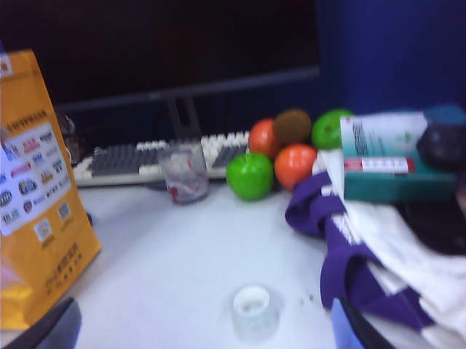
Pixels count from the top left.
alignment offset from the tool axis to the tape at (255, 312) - 2.4 centimeters right and 20.6 centimeters down.
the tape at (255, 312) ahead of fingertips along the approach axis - 14.6 centimeters.
